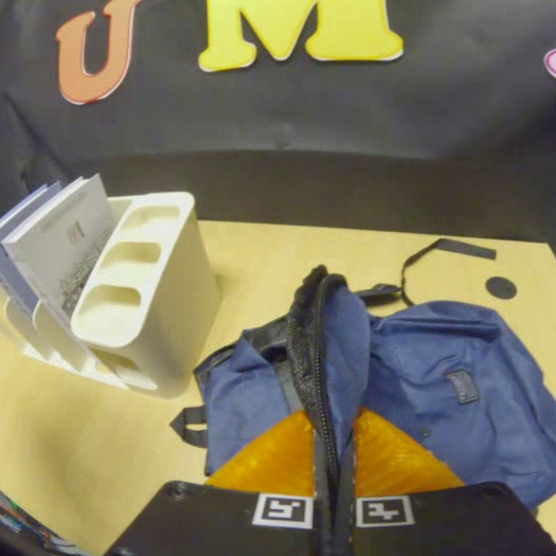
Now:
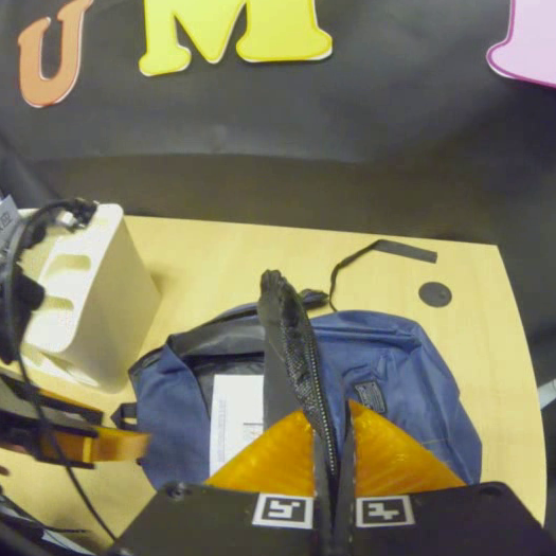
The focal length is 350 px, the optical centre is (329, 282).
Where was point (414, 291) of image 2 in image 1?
[481, 285]
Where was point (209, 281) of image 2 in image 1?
[271, 280]
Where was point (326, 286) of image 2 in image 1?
[397, 281]
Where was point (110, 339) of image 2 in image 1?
[170, 339]
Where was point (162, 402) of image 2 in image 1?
[237, 404]
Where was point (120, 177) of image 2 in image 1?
[172, 176]
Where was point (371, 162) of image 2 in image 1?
[438, 160]
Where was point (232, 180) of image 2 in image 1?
[295, 179]
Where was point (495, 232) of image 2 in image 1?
[545, 231]
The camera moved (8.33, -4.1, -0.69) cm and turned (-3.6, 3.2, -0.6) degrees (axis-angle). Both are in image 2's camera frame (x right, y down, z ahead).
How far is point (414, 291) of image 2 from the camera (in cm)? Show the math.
Same point in image 1: (481, 285)
Lens distortion: too large to triangulate
Depth by eye ≈ 55.0 cm
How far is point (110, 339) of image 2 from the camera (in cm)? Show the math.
Same point in image 1: (170, 339)
Lens distortion: too large to triangulate
Depth by eye ≈ 39.6 cm
